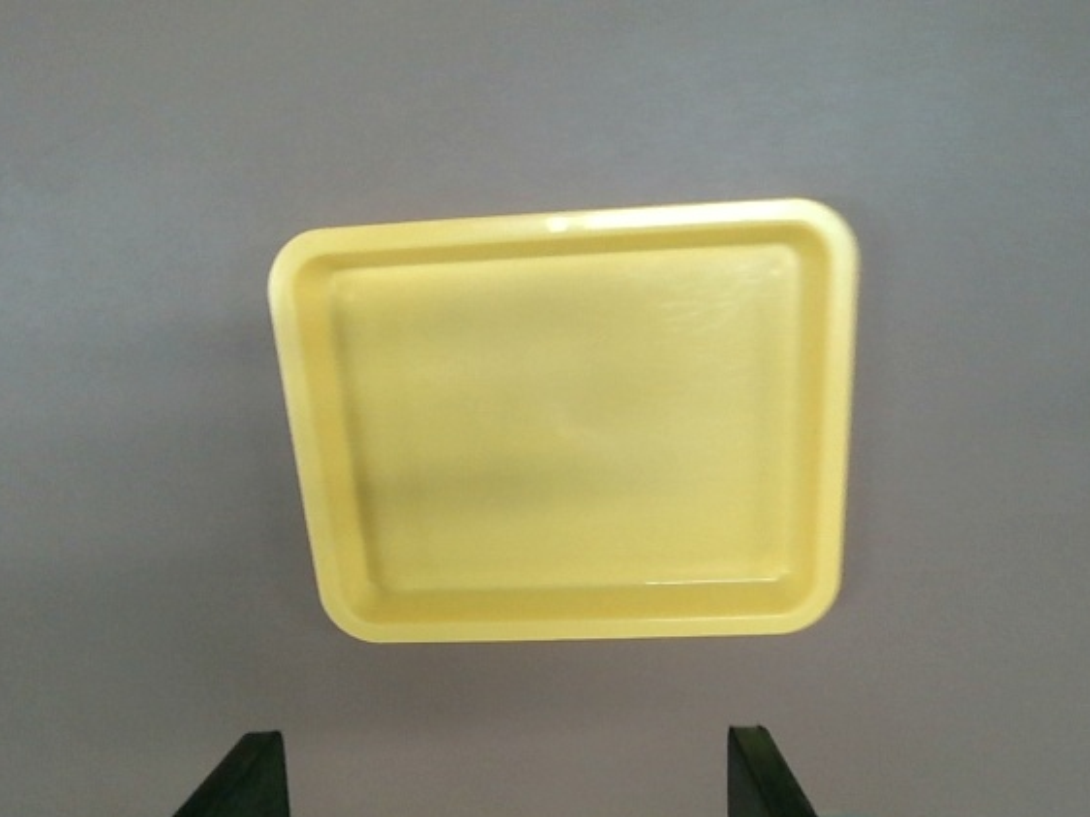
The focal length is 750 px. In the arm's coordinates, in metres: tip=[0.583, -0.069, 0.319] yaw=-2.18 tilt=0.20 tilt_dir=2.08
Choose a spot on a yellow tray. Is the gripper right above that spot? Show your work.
Yellow tray: pixel (567, 422)
Spot straight below the gripper: (578, 414)
Error right in the picture ~ -0.007 m
Error up in the picture ~ -0.005 m
Picture right, in the arm's axes = (cos(yaw), sin(yaw)) = (cos(-2.18), sin(-2.18)) = (-0.572, -0.820)
Picture up, in the arm's axes = (-sin(yaw), cos(yaw)) = (0.820, -0.572)
Move = error right * picture right + error up * picture up = -0.007 * (-0.572, -0.820) + (-0.005) * (0.820, -0.572) = (0.000, 0.009) m
New position = tip + move = (0.583, -0.069) + (0.000, 0.009) = (0.583, -0.060) m
Length of the move = sqrt(0.000**2 + 0.009**2) = 0.009 m
Lined up (within 0.02 m)? 0.009 < 0.02, so yes
